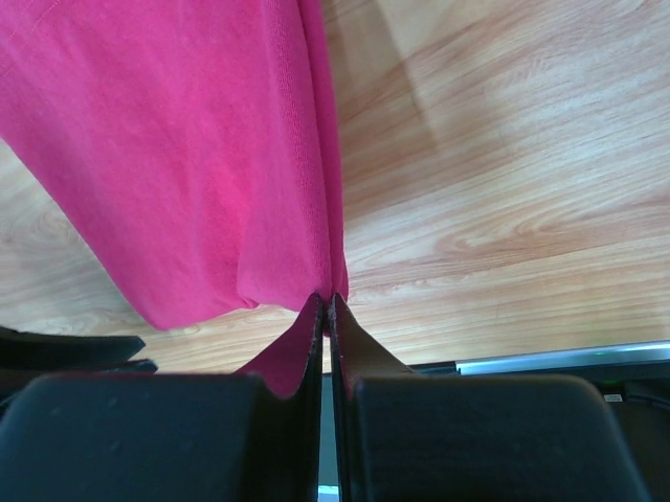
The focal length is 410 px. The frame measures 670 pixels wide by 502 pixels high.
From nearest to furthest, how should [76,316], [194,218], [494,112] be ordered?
[494,112], [194,218], [76,316]

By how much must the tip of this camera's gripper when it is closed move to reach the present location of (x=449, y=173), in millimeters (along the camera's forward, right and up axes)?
(40, 57, 56)

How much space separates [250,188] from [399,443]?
8.09 inches

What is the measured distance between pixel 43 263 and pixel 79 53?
0.20 metres

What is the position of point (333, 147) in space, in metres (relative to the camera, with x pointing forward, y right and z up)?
(0.185, 0.001, 0.046)

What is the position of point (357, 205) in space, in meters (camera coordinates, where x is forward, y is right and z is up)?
(0.213, 0.014, 0.023)

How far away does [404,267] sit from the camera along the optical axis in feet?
0.73

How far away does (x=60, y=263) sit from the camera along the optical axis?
32.6 cm

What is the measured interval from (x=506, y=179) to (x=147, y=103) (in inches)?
7.48

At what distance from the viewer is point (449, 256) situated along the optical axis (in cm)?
21.0

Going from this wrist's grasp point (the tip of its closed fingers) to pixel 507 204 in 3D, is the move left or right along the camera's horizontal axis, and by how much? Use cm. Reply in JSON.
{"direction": "right", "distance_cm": 8.3}

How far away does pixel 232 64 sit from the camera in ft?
0.63

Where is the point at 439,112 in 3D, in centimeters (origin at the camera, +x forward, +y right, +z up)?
(17.8, 4.8, 6.0)

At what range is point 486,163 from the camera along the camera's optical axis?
18.2 cm

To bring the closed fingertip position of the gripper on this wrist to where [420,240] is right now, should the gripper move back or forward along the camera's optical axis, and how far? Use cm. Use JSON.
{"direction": "forward", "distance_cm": 6.2}

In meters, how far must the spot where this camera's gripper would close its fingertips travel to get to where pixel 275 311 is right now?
0.13

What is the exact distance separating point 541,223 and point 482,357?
0.09 meters

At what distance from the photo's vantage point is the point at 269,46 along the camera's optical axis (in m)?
0.17

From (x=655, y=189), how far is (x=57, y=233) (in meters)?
0.37

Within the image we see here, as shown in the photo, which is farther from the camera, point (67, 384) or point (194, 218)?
point (194, 218)

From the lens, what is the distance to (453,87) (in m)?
0.17

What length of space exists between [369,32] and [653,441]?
0.695 ft

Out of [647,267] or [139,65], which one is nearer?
[647,267]

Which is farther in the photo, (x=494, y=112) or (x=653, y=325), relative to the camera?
(x=653, y=325)

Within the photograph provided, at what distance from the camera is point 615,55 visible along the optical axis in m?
0.15

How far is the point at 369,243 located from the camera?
0.22m

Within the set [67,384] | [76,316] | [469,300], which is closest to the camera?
[67,384]
